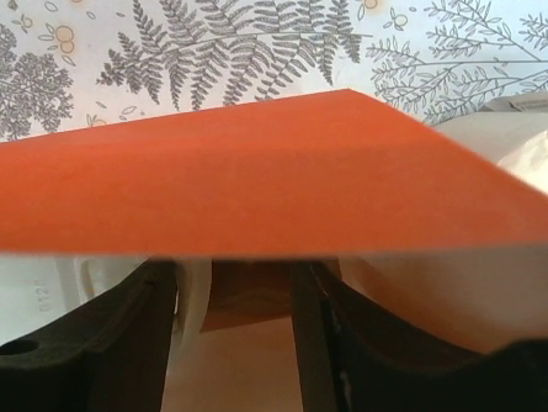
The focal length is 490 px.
Prompt: From where this photo was taken, how far away is the spot at 371,371? No need to be exact. Reply in plain English.
Response: Its depth is about 65 millimeters.

Prompt: Let me know the depth of the spot at 532,120. No need to be exact. Reply in plain English.
Response: The camera is 192 millimeters from the spot at 532,120.

Prompt: Which of the two, the spot at 525,132 or the spot at 159,318, is further from the camera? Reply in plain English.
Response: I think the spot at 525,132.

Prompt: Which object lies further away from the lens, the spot at 117,385 or the spot at 338,36? Reply in plain English.
Response: That would be the spot at 338,36.

Prompt: Check whether the distance from the camera to the spot at 354,327 is below 100 millimeters.
Response: yes

Prompt: how far away is the spot at 354,327 from the spot at 117,385
No need to be exact. Reply in plain English.
Response: It comes to 41 millimeters.

